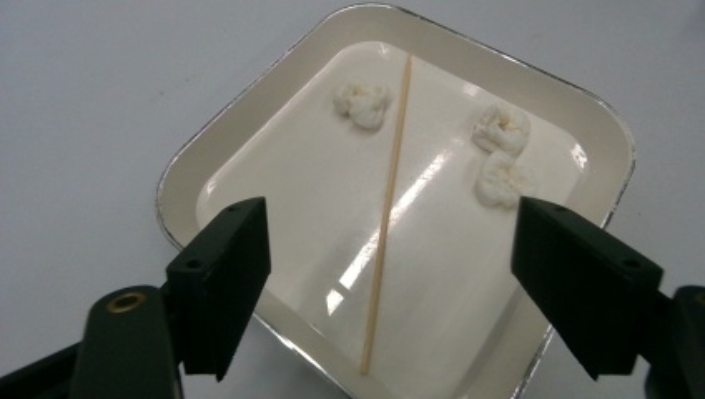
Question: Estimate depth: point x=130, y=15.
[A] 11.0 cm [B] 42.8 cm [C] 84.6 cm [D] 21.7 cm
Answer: [D] 21.7 cm

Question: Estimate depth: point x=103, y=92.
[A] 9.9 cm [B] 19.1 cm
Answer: [B] 19.1 cm

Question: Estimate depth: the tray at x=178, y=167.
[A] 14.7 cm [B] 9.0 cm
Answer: [A] 14.7 cm

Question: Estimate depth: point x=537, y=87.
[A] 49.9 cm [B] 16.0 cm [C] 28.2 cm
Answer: [B] 16.0 cm

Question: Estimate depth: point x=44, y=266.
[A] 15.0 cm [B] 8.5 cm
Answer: [A] 15.0 cm

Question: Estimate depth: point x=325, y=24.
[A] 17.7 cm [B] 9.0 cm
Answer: [A] 17.7 cm

